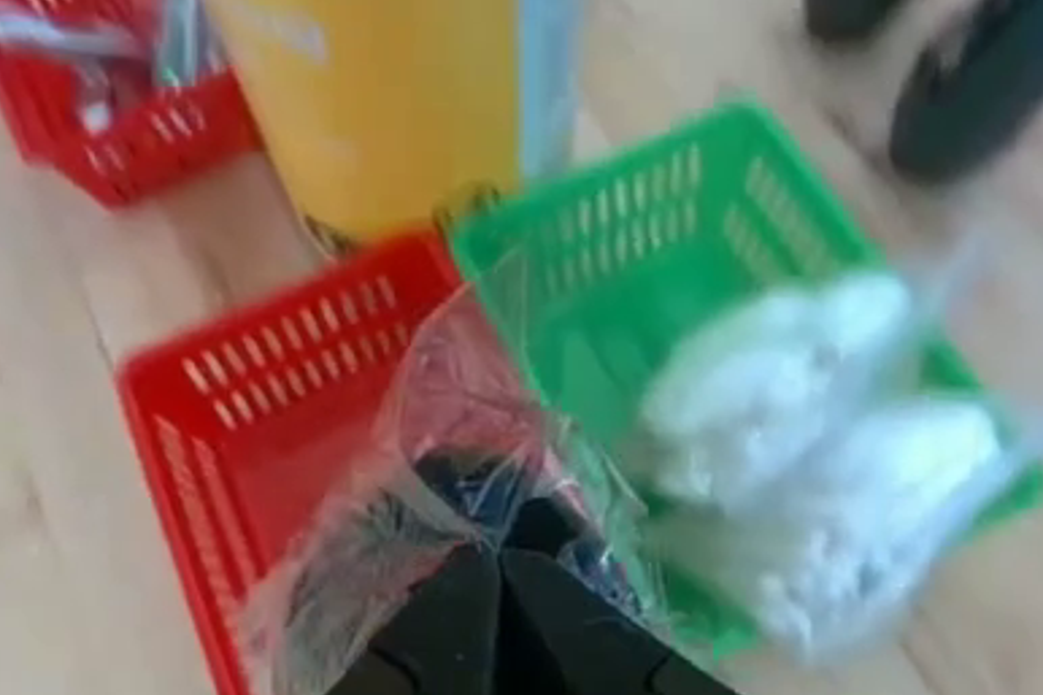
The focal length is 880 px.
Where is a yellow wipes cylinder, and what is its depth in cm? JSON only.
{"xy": [395, 31], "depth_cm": 20.9}
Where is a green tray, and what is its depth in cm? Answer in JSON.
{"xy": [612, 258], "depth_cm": 32.2}
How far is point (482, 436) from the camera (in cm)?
13.1
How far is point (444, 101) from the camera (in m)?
0.235
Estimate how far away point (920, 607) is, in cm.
27.9
